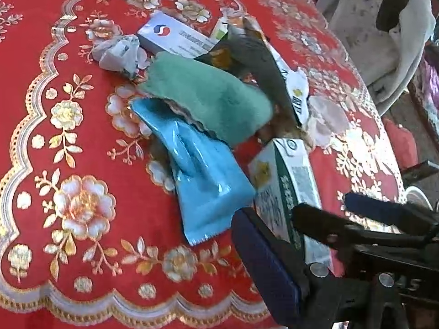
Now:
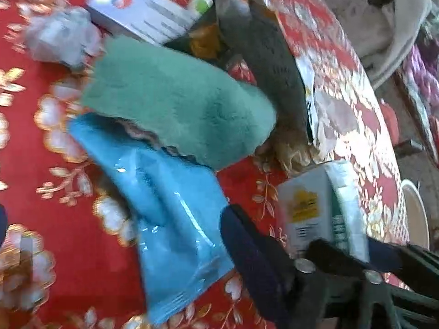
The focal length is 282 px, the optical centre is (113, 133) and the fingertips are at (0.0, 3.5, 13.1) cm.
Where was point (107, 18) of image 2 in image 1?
[152, 43]
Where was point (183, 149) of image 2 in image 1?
[207, 125]
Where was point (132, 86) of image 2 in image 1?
[173, 80]
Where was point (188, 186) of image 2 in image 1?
[212, 151]
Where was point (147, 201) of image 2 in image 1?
[184, 156]
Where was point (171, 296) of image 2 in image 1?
[202, 228]
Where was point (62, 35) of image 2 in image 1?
[123, 51]
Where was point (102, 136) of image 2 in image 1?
[152, 114]
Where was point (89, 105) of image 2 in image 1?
[146, 90]
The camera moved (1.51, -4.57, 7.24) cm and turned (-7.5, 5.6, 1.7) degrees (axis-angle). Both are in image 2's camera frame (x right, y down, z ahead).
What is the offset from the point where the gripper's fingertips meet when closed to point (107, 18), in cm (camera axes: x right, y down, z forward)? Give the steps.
Same point in image 1: (152, 43)
Lens distortion: too large to triangulate
Estimated depth: about 20.3 cm
Right of the camera: about -0.5 cm
Down from the camera: about -8.8 cm
From the fingertips = (right, down, depth) - fingertips = (-0.5, -8.8, 20.3) - (0.0, 3.5, 13.1) = (-0.5, -12.3, 7.2) cm
Between the fingers? no
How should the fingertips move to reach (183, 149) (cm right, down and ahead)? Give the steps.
Same point in image 1: (207, 125)
Lens distortion: small
With the camera's turn undone = (207, 125) rotated by (7.5, -5.6, -1.7) degrees = (177, 86)
Shift in y = 86 - 149 = -63 px
Pixels from centre = 86 - 133 = -47 px
Depth = (focal length * move down - pixels from centre * move ahead) / shift = (282 * (-4.57) - (-47) * 7.24) / (-63) = (-1288.74 - (-340.28)) / (-63) = -948.46 / (-63) = 15.1 cm
Right of the camera = (x - centre x) * depth / focal length = (183 - 113) * 15.1 / 282 = 3.7 cm
Down from the camera = (y - centre y) * depth / focal length = (149 - 133) * 15.1 / 282 = 0.9 cm
From the fingertips = (right, down, depth) - fingertips = (3.7, 0.9, 15.1) - (0.0, 3.5, 13.1) = (3.7, -2.6, 2.0) cm
Between the fingers? no
